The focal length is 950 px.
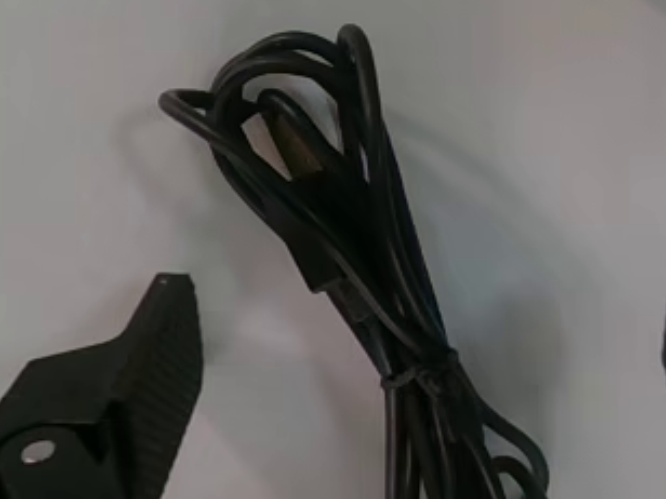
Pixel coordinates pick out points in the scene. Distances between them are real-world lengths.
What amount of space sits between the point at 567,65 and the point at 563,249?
3.8 cm

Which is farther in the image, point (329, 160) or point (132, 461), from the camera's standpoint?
point (329, 160)

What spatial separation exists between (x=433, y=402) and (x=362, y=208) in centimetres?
3.6

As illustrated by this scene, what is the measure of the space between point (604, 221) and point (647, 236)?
0.01 meters

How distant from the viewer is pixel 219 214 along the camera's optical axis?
17.1cm

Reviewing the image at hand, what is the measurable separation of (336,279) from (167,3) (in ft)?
0.19

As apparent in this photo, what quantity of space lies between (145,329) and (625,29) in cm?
12.4

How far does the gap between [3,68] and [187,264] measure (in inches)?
1.78

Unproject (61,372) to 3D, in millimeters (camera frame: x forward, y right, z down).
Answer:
(124, -35, 16)

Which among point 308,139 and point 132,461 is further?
point 308,139

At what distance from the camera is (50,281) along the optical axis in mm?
162

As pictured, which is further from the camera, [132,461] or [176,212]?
[176,212]

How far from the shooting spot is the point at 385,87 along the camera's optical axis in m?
0.18

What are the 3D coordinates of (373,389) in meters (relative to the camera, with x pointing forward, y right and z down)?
(0.177, 0.008, 0.026)

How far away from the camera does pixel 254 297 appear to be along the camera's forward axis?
0.564ft

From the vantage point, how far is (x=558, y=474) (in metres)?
0.19

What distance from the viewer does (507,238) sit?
18.7 centimetres

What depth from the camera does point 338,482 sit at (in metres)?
0.17

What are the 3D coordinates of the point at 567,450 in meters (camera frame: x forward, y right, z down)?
(0.188, 0.047, 0.041)

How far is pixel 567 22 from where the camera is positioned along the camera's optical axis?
0.20m

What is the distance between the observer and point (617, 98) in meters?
0.20
